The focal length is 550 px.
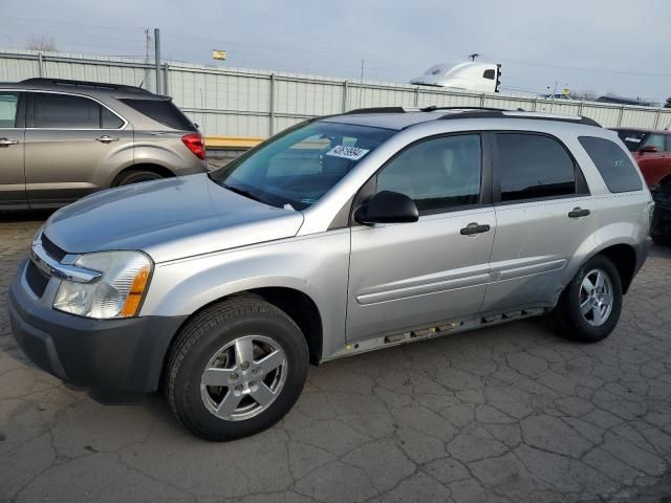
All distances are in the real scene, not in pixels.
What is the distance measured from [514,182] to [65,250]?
279cm

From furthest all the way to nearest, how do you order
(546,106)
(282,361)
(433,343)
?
1. (546,106)
2. (433,343)
3. (282,361)

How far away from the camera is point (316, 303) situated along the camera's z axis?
9.79 feet

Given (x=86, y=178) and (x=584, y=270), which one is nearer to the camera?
(x=584, y=270)

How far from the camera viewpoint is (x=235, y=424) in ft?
9.34

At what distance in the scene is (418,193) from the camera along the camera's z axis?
3.39 meters

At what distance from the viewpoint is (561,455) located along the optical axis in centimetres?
294

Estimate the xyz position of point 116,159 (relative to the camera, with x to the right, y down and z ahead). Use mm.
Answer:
(-2574, -1080, 6516)

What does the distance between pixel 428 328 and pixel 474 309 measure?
0.38 m

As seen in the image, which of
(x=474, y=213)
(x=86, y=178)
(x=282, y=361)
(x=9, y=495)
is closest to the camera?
(x=9, y=495)

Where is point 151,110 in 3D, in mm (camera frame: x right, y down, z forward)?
(-2269, -1739, 6824)

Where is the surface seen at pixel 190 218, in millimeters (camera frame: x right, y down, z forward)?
(-762, -173, 2902)

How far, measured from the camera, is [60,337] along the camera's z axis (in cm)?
253

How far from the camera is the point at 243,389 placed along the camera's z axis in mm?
2848

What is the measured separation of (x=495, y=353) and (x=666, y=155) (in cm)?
871

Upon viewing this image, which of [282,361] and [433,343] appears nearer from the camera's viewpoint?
[282,361]

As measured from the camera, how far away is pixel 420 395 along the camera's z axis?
11.4 ft

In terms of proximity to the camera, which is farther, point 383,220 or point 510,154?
point 510,154

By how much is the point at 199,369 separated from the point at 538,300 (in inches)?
102

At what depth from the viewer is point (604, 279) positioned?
442cm

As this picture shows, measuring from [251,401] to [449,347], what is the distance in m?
1.81

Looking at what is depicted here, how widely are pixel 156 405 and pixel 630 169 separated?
13.0ft

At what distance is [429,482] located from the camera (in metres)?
2.67
